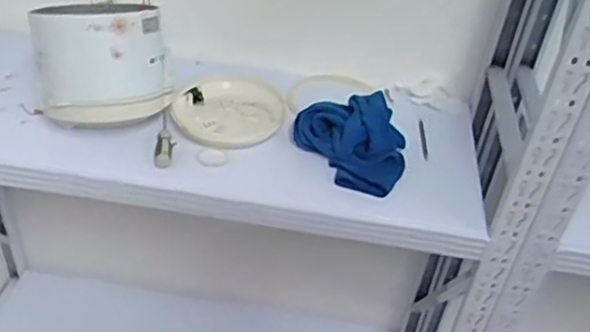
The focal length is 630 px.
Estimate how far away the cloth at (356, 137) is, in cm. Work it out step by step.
Opposite edges: (293, 140), (405, 140)
Actual span ≈ 19.9 cm
Apparent span = 405 − 293 = 112 px
Distance from the camera = focal length × actual span / apparent span = 630 × 19.9 / 112 = 111.9 cm
